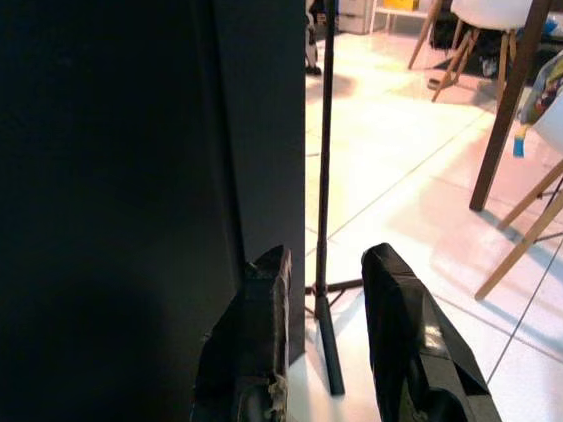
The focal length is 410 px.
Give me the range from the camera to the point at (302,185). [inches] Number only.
26.6

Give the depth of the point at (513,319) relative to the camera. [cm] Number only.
94.5

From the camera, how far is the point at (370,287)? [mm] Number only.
91

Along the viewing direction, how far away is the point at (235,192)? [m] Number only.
0.544

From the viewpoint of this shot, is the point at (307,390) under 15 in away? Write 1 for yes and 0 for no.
0

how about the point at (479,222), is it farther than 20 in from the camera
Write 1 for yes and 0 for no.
1

